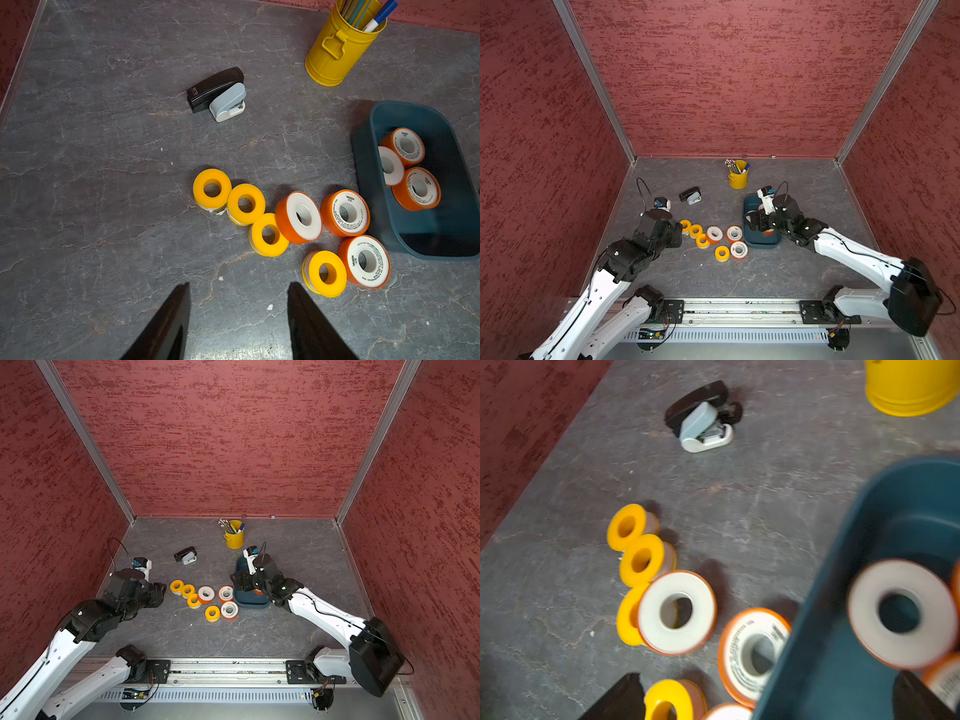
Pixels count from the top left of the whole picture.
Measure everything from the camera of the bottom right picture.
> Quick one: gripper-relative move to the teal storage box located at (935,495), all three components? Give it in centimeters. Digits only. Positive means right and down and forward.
13.0, -0.8, 14.6
